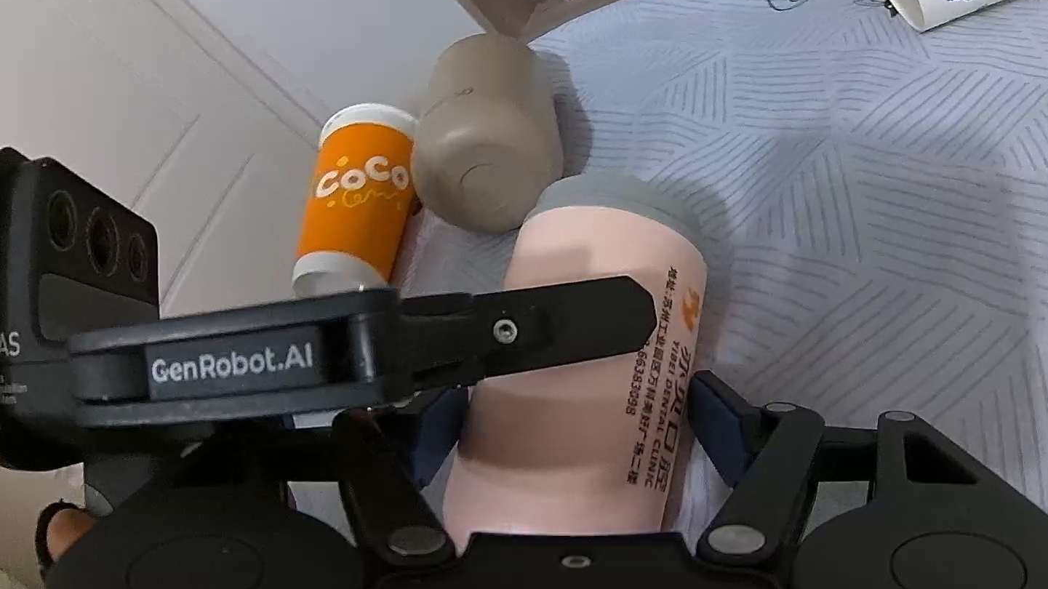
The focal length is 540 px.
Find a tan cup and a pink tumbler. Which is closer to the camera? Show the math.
Tan cup: at (486, 153), depth ≈ 23.7 cm
Pink tumbler: at (572, 449), depth ≈ 11.2 cm
Depths: 11.2 < 23.7
Closer to the camera: pink tumbler
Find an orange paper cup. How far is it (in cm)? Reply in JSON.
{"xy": [361, 193], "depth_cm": 31.9}
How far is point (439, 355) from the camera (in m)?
0.092
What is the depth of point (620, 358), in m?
0.120
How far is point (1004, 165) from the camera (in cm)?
13.6
